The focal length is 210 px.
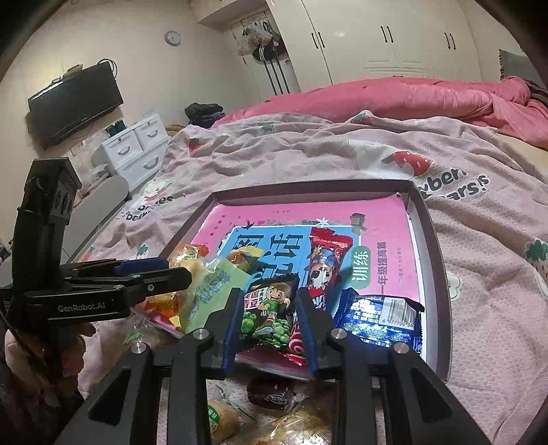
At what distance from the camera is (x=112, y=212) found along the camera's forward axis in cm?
101.2

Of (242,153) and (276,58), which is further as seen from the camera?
(276,58)

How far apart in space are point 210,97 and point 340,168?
259.5 cm

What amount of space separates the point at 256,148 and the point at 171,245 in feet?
1.024

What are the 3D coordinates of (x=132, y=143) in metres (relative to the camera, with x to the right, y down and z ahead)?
(-0.966, -0.666, 1.119)

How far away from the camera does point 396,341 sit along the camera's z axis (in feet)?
0.334

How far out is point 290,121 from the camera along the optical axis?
21.07 inches

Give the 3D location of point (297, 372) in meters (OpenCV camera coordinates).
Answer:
(0.017, 0.085, 0.114)

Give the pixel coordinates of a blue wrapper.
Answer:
[380,318]

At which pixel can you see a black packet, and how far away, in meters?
(269,308), 0.152 meters

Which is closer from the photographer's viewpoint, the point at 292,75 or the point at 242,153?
the point at 242,153

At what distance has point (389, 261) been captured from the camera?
0.176m

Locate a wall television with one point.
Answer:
(74,103)

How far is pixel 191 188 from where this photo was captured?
41.8 cm

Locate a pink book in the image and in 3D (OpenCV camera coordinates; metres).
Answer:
(380,240), at (0.113, 0.001, 0.197)

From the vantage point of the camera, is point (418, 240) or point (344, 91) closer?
point (418, 240)

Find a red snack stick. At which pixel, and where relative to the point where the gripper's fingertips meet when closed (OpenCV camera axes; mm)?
[324, 260], offset (39, -20, 27)

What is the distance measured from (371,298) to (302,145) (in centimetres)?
34.6

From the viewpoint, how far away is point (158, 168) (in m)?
1.336

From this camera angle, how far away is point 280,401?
0.344ft

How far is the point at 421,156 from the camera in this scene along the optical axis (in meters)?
0.233

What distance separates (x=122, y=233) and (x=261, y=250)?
35.9 cm
